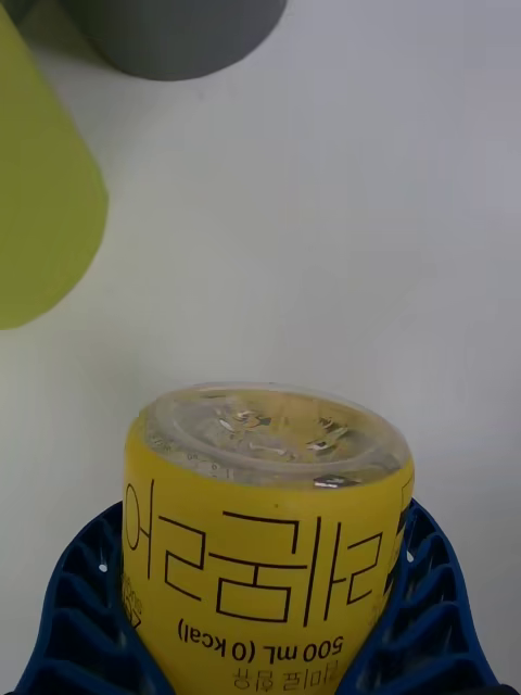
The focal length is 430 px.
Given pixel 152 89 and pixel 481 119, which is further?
pixel 152 89

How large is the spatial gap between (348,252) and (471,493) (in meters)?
0.150

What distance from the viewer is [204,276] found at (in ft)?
0.878

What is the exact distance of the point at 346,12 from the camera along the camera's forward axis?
0.295 metres

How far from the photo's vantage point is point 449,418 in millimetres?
230

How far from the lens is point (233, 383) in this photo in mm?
245

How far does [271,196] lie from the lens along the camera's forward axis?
0.274 meters

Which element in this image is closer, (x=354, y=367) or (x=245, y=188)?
(x=354, y=367)

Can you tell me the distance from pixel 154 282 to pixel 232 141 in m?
0.109

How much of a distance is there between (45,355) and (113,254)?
0.078 metres

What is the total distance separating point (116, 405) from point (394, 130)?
247 mm

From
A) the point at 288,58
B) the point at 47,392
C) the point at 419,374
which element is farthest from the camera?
the point at 288,58

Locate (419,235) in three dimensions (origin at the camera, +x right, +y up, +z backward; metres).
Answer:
(0.097, 0.069, -0.256)

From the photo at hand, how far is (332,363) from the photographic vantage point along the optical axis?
0.247 meters

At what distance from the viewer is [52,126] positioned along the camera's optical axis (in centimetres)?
20.4

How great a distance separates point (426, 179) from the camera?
0.862 feet

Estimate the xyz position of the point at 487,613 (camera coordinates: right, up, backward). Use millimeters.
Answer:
(113, -130, -208)

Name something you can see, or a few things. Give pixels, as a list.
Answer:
- PET bottle (266, 533)
